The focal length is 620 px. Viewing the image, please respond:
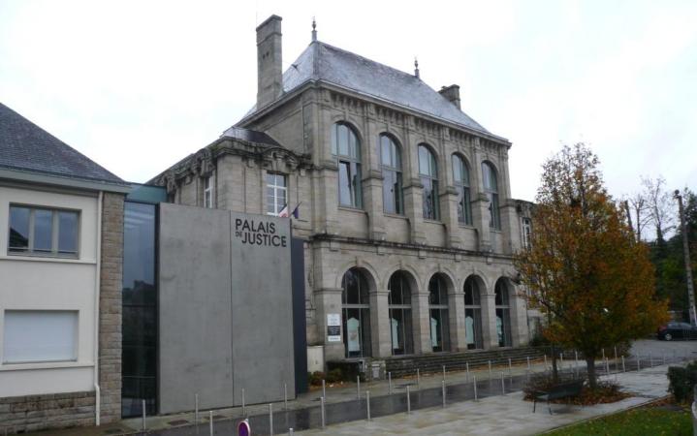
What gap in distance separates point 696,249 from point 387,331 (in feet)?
82.1

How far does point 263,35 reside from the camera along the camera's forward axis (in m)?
33.1

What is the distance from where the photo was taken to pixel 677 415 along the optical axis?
15.3 meters

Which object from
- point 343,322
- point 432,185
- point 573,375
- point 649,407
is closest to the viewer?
point 649,407

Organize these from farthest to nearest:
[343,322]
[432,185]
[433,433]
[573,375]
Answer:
1. [432,185]
2. [343,322]
3. [573,375]
4. [433,433]

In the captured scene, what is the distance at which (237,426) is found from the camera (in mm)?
15906

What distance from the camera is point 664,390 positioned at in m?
20.0

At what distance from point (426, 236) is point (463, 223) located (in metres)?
4.26

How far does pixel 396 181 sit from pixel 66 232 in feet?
64.4

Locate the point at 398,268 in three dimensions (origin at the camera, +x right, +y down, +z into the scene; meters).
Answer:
(2.54, 2.56, 31.31)

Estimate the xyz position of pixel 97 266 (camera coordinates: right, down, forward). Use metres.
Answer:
(-6.95, 1.36, 17.23)

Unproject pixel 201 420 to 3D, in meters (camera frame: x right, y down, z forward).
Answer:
(-4.02, 5.52, 17.00)

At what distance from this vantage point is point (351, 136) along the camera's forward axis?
3191 centimetres

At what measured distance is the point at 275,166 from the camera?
92.4 feet

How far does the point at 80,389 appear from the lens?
16.3 m

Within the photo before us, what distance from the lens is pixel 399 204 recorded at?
33.7 m

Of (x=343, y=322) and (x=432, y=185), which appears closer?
(x=343, y=322)

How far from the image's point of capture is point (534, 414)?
16.6m

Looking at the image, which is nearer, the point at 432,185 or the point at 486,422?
the point at 486,422

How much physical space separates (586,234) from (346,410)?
9.07 meters

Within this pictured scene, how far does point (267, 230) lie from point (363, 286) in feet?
34.2

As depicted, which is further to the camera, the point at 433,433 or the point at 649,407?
the point at 649,407

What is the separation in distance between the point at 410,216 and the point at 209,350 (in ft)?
54.6
